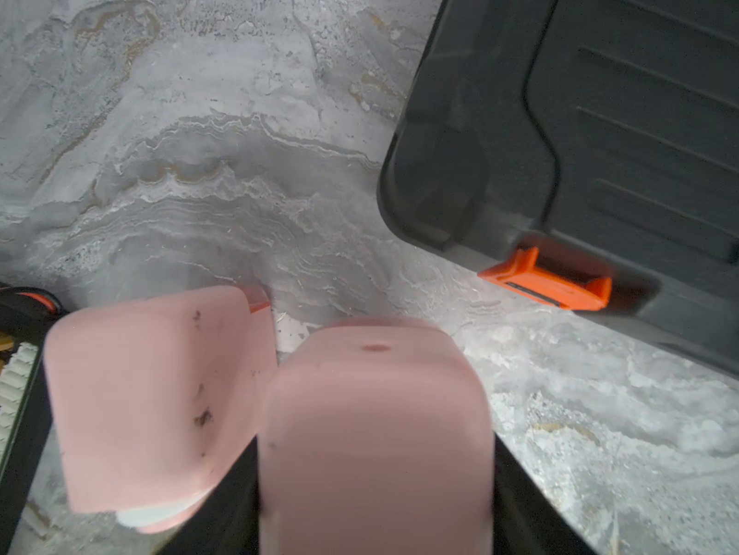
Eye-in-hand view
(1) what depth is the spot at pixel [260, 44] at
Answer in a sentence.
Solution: The range from the camera to the spot at pixel [260, 44] is 175 mm.
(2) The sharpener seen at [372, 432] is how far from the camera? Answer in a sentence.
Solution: In camera coordinates, the sharpener seen at [372, 432] has a depth of 68 mm.
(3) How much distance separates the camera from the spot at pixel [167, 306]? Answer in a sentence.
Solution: Relative to the camera, the spot at pixel [167, 306] sits at a depth of 107 mm.
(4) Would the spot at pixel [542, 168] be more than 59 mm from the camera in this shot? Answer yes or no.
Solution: Yes
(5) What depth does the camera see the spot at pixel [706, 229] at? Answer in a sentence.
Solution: The depth of the spot at pixel [706, 229] is 91 mm.
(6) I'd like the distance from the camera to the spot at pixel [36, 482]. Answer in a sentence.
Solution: Seen from the camera, the spot at pixel [36, 482] lies at a depth of 195 mm.
